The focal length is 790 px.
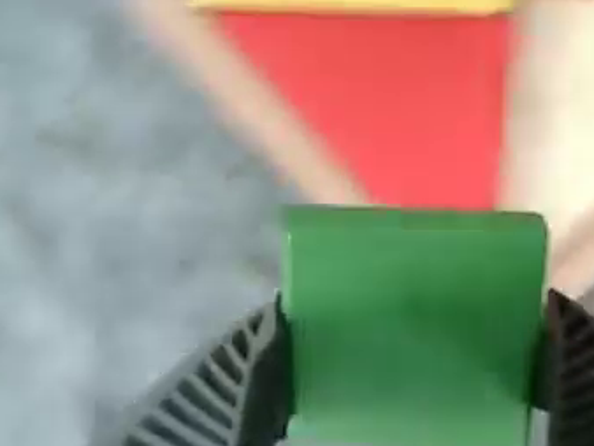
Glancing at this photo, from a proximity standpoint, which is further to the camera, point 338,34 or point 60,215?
point 60,215

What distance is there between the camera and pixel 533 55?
17.5cm

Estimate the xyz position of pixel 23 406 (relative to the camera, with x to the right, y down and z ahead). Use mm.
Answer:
(-71, 48, 220)

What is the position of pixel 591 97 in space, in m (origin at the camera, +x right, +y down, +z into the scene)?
(0.067, -0.029, 0.176)

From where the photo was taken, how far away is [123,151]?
0.647 ft

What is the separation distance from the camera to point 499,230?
0.365 ft

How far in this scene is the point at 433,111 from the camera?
0.572 ft

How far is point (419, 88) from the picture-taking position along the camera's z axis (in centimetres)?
17.4

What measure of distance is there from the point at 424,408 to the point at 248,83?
0.295 feet

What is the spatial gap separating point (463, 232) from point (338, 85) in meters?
0.073

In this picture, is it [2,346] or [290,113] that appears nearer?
[290,113]

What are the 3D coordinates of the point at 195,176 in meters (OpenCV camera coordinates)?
(-0.024, -0.011, 0.197)

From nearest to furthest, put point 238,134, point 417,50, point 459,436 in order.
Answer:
point 459,436, point 417,50, point 238,134

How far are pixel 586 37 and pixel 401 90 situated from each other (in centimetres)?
4.3

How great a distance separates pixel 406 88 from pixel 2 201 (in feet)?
0.338

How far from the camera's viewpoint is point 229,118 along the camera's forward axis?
7.54 inches

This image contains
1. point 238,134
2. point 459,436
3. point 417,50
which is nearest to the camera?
point 459,436

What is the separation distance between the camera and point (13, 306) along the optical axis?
0.695 feet

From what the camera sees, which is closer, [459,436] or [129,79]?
[459,436]

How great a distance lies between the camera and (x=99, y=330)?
0.692ft

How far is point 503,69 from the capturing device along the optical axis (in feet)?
0.556

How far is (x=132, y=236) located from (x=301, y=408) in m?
0.094

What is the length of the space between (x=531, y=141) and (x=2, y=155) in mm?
126
